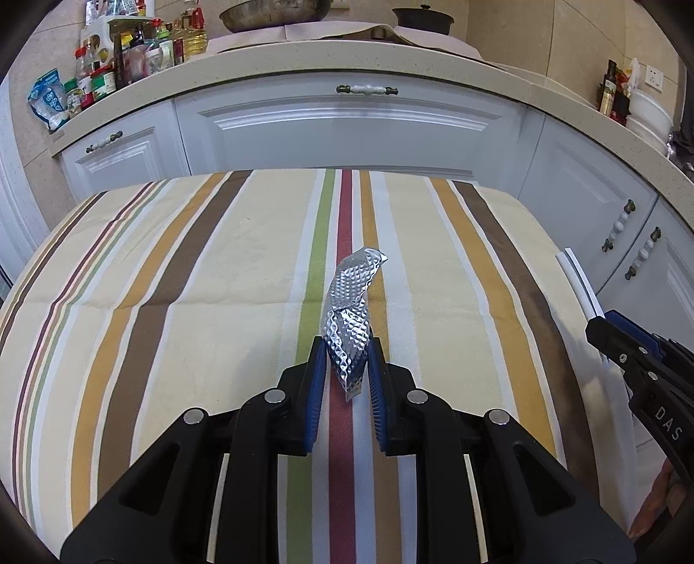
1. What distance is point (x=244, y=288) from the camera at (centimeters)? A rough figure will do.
It's 18 centimeters away.
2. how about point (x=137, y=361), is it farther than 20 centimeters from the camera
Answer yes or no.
no
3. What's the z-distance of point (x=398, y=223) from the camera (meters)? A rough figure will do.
Its depth is about 0.24 meters.
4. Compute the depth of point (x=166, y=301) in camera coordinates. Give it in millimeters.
Point (x=166, y=301) sits about 165 millimeters away.
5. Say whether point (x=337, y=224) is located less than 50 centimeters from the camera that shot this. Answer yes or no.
yes
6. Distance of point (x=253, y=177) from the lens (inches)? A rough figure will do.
Somewhere near 12 inches.
